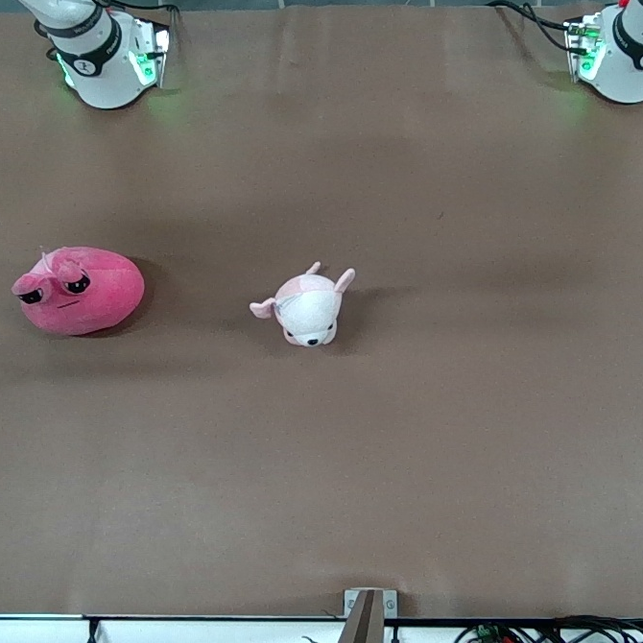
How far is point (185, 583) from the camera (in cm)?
97.9
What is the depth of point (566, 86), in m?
1.299
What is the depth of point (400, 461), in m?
1.034
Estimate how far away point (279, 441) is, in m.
1.052
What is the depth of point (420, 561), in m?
0.980
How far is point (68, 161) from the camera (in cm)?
125.1
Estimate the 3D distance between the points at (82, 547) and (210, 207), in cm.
62.4
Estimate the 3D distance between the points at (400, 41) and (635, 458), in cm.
93.0
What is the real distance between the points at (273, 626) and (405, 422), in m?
0.371
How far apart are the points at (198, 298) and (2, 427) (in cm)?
38.7
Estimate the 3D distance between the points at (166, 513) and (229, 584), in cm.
15.2
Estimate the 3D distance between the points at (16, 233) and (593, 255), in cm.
107.8
